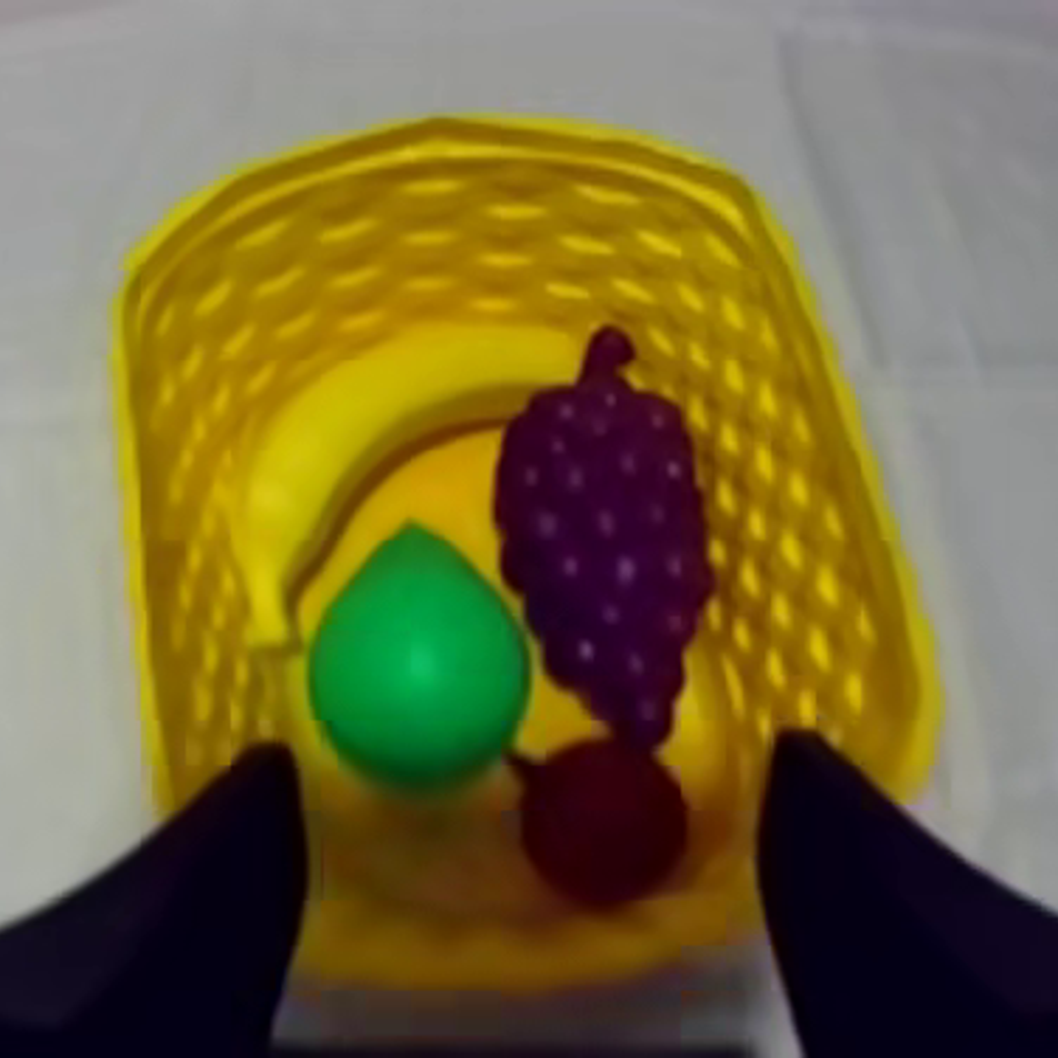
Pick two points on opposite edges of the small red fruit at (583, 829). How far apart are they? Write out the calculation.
True size ~ 4.3 cm
Opposite edges: (528, 850), (681, 794)
Size in pixels = sqrt((681 - 528)**2 + (850 - 794)**2) = 163 px
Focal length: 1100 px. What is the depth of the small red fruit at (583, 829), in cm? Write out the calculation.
Depth = focal length * true size / size in pixels = 1100 * 4.3 / 163 = 29.0 cm
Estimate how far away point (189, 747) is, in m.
0.223
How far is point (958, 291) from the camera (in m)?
0.415
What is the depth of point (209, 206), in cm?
26.3
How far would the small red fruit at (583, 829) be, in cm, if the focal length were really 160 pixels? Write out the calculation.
Depth = focal length * true size / size in pixels = 160 * 4.3 / 163 = 4.2 cm
